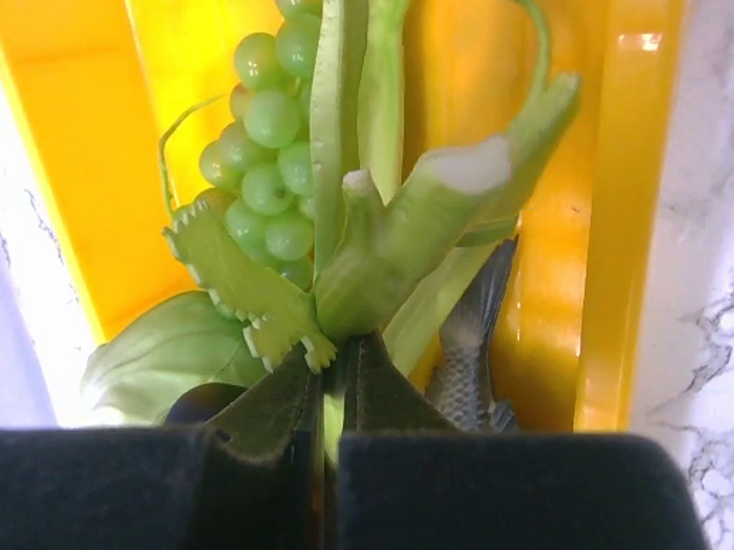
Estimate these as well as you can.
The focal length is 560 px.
> Please report the distance between the lens and the spot at pixel (707, 529).
20.2 centimeters
> For the spot at pixel (253, 435) and the spot at pixel (155, 90), whose distance to the camera is larger?
the spot at pixel (155, 90)
> Find how much deeper the spot at pixel (219, 185) is than the spot at pixel (458, 46) in this image.
2.9 centimeters
> which of the spot at pixel (582, 84) and the spot at pixel (150, 30) does the camera see from farther away
the spot at pixel (150, 30)
